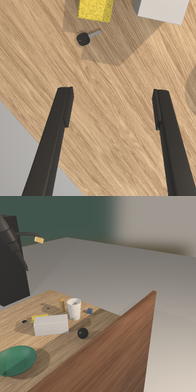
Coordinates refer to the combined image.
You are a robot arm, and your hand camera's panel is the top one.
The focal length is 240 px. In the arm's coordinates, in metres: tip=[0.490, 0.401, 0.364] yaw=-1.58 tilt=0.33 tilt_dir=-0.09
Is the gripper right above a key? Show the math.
Key: pixel (86, 37)
Spot straight below the gripper: (110, 7)
Offset right in the image ≈ -0.044 m
Offset up in the image ≈ -0.060 m
Image right, in the arm's axes = (cos(yaw), sin(yaw)) = (cos(-1.58), sin(-1.58)) = (-0.009, -1.000)
Image up, in the arm's axes = (-sin(yaw), cos(yaw)) = (1.000, -0.009)
Move = offset right × image right + offset up × image up = -0.044 × (-0.009, -1.000) + (-0.060) × (1.000, -0.009) = (-0.060, 0.045) m
Target = tip + move = (0.490, 0.401) + (-0.060, 0.045) = (0.430, 0.446) m
Distance to move = √((-0.060)² + 0.045²) = 0.075 m
Lined up (within 0.02 m)? 0.075 ≥ 0.02, so no
